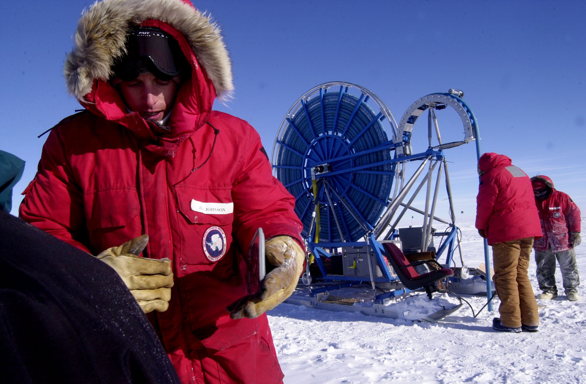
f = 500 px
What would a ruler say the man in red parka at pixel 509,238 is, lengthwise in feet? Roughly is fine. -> From one end to the other, the man in red parka at pixel 509,238 is roughly 5 feet.
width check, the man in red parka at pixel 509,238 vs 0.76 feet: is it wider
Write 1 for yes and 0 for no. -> 1
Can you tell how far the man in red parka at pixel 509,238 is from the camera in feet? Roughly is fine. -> The man in red parka at pixel 509,238 sits 14 feet from the camera.
